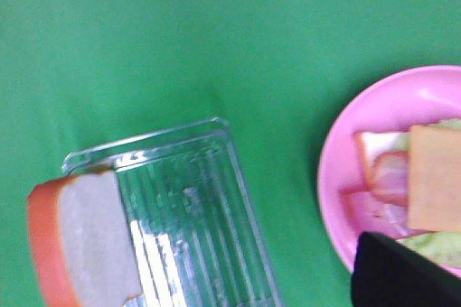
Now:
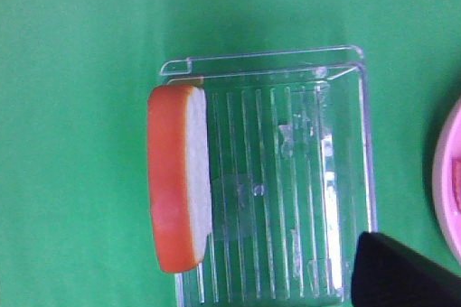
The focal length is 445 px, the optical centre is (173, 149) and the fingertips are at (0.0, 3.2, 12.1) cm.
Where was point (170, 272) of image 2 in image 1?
out of view
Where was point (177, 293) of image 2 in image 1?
out of view
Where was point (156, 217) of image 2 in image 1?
[44, 290]
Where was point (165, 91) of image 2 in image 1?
[45, 185]
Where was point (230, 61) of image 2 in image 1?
[123, 146]
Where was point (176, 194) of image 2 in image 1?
[56, 269]
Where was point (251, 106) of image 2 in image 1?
[158, 176]
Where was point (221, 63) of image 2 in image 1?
[114, 149]
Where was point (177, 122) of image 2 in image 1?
[50, 211]
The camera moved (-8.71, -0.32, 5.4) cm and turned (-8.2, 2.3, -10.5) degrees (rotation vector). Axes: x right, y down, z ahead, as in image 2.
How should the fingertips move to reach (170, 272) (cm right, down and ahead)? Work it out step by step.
In image 1: out of view, so can't triangulate
Depth by eye ≈ 21.7 cm
Right of the camera = (x − centre x) × depth / focal length = (170 − 173) × 21.7 / 445 = -0.1 cm
Down from the camera = (y − centre y) × depth / focal length = (272 − 149) × 21.7 / 445 = 6.0 cm
From the fingertips = (right, down, depth) − fingertips = (-0.1, 6.0, 21.7) − (0.0, 3.2, 12.1) = (-0.1, 2.8, 9.6) cm
Is that point where the fingertips would close? no
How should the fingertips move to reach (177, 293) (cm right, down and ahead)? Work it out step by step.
In image 1: out of view, so can't triangulate
Depth by eye ≈ 33.4 cm
Right of the camera = (x − centre x) × depth / focal length = (177 − 173) × 33.4 / 445 = 0.3 cm
Down from the camera = (y − centre y) × depth / focal length = (293 − 149) × 33.4 / 445 = 10.8 cm
From the fingertips = (right, down, depth) − fingertips = (0.3, 10.8, 33.4) − (0.0, 3.2, 12.1) = (0.3, 7.6, 21.3) cm
Is that point where the fingertips would close? no
